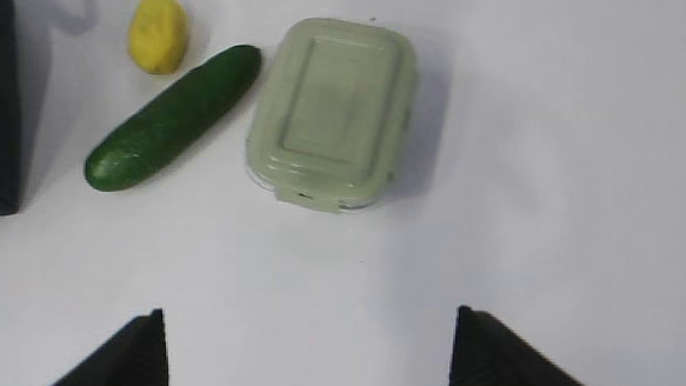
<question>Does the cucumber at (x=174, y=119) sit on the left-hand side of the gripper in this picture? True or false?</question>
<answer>true</answer>
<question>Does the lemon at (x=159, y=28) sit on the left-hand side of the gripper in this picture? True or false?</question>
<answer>true</answer>
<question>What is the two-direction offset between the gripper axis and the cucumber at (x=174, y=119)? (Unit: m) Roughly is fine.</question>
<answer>left by 0.09 / down by 0.03</answer>
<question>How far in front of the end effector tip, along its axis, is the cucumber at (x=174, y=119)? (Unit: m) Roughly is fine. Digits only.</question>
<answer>0.34</answer>
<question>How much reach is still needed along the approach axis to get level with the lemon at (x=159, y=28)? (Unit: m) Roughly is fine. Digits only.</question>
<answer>0.39</answer>
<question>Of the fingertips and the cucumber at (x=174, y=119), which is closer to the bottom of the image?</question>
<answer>the fingertips</answer>
